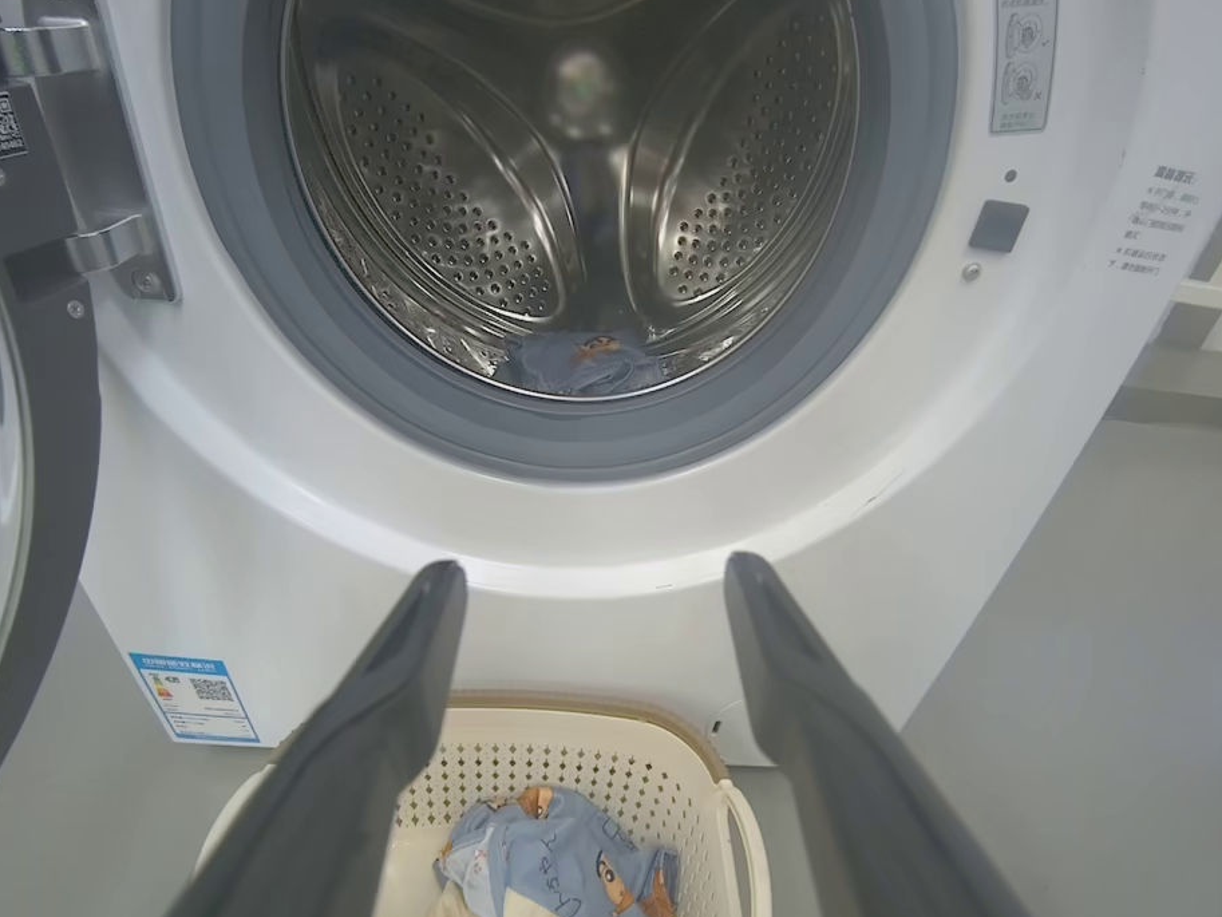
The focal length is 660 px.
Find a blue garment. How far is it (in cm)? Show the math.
Position in the image: (544, 848)
Endpoints: (452, 836), (673, 898)
Apparent span = √((673 - 452)² + (898 - 836)²) = 230 px
Real span ≈ 15.2 cm
Depth = focal length · real span / apparent span = 660 · 15.2 / 230 = 43.6 cm
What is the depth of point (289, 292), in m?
0.300
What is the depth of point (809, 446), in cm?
36.4
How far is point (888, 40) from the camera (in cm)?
25.1
